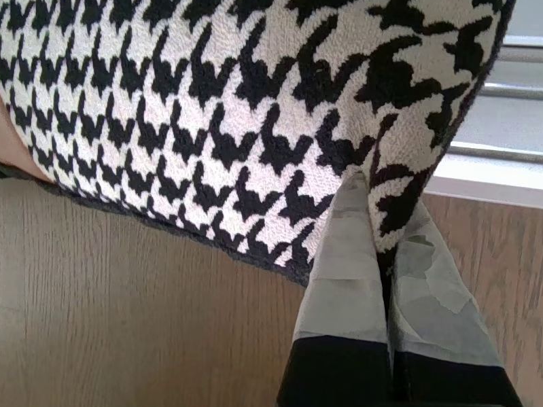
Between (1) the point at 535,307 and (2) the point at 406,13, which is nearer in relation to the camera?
(2) the point at 406,13

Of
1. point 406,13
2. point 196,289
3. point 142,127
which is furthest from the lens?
point 196,289

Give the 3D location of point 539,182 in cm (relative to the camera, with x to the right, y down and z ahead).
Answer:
(17.8, -1.4, 26.9)

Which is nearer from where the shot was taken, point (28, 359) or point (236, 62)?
point (236, 62)

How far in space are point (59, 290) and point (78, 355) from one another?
3.10 inches

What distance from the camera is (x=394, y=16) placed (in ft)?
0.39

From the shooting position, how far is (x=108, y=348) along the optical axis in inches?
20.24

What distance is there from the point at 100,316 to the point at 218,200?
0.40m

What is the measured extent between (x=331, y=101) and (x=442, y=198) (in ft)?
0.85

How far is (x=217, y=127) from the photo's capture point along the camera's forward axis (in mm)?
163

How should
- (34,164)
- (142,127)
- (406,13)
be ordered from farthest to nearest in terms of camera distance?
(34,164), (142,127), (406,13)

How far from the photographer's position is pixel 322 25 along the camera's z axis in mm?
129

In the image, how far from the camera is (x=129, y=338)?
49.8 centimetres

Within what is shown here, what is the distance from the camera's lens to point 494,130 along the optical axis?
0.29 meters

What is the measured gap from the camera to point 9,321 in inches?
22.90

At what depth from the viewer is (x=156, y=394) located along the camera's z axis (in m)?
0.49

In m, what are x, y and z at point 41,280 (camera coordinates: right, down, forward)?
(-0.266, 0.091, 0.551)

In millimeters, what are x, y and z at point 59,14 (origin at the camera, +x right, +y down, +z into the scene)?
(-92, -83, 209)

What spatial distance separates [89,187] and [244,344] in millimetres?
254

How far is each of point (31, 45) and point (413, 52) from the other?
0.622ft

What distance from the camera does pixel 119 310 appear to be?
500 millimetres

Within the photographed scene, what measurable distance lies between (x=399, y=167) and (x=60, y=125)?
0.601 feet

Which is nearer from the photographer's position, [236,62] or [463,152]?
[236,62]
